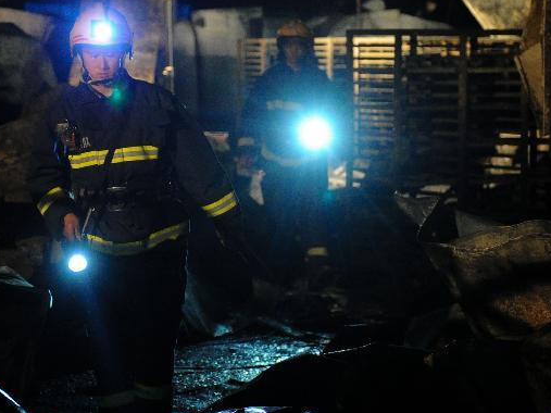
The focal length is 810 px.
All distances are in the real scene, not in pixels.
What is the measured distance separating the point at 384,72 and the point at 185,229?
29.0ft

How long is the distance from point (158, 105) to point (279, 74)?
456 cm

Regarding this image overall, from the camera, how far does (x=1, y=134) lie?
725cm

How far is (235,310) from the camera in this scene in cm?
725

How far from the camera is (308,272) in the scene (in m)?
8.74

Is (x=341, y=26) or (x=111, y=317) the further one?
(x=341, y=26)

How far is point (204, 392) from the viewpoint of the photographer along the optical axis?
17.1 feet

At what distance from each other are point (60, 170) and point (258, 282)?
3.77 meters

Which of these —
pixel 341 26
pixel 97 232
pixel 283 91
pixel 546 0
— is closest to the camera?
pixel 97 232

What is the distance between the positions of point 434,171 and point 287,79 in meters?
2.57

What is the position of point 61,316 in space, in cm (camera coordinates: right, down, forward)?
(-160, 83, 606)

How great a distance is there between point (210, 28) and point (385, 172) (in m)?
11.9

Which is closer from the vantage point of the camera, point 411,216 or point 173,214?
point 173,214

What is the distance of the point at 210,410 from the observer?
11.7ft

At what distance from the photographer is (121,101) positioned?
4.13 m

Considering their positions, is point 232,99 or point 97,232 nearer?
point 97,232

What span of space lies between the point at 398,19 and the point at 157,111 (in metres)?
16.3

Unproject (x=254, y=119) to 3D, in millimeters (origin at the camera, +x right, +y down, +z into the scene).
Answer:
(-219, -931, 8639)

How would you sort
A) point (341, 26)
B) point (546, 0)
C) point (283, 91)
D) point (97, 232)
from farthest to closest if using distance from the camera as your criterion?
point (341, 26) > point (283, 91) > point (546, 0) > point (97, 232)

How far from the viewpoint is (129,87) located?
13.7 ft

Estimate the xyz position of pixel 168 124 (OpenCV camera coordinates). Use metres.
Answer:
(-0.55, -0.43, 4.20)

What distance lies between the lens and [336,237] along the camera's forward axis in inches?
358

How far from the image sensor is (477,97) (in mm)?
10287
